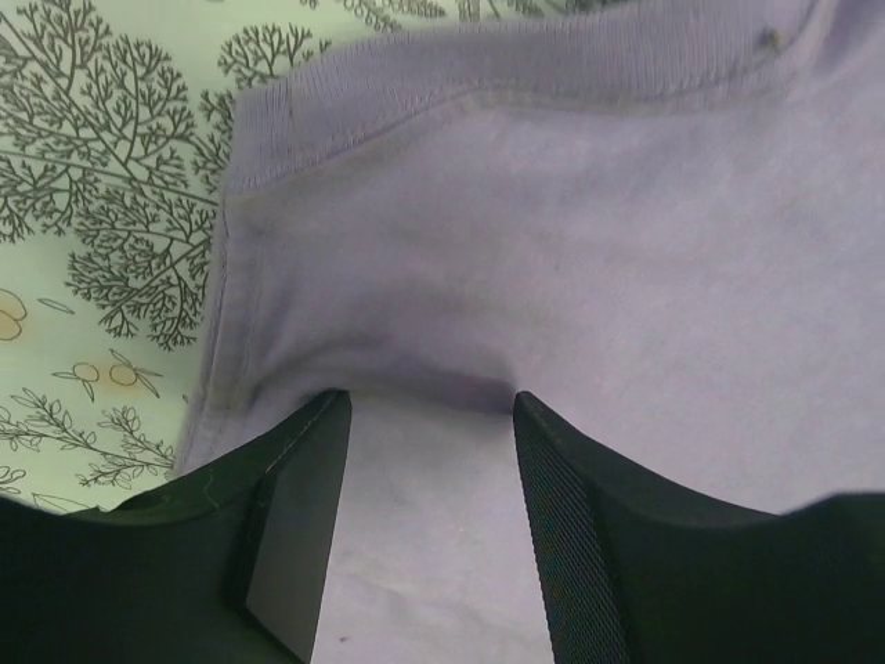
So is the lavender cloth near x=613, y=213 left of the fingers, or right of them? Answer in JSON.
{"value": "right"}

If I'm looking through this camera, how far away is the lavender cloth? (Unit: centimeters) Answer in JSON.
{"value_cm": 13.0}

